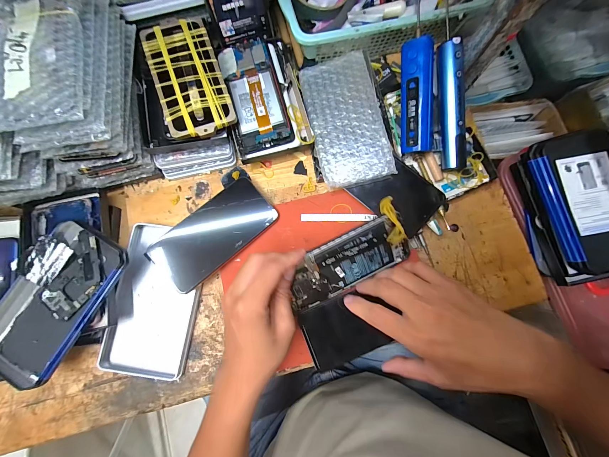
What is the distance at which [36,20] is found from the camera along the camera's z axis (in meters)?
0.24

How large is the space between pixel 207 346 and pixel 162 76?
0.33m

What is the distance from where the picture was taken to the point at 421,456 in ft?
0.80

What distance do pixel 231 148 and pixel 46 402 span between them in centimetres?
37.8

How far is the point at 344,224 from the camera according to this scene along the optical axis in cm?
34.1

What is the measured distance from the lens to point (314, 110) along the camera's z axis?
0.34m

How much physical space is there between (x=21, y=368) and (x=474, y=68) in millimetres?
629

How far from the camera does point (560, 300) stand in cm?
35.2

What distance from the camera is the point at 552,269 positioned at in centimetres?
34.4

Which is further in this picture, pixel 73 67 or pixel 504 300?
pixel 504 300

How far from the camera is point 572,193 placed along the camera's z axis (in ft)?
1.07

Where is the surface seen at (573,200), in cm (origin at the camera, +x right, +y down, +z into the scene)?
(34.0, -3.6, 32.5)

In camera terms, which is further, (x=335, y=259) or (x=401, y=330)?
(x=335, y=259)

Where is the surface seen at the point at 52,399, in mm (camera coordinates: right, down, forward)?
(-301, 204, 307)

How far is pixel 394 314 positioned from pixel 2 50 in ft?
1.43

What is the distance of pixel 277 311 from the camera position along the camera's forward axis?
0.26 m

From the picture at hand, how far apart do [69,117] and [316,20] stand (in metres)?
0.31

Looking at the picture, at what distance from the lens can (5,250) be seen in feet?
1.00

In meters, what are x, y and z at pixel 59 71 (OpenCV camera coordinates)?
(-0.224, -0.144, 0.236)

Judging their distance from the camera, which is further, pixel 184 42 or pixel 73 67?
pixel 184 42

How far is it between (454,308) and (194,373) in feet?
0.99
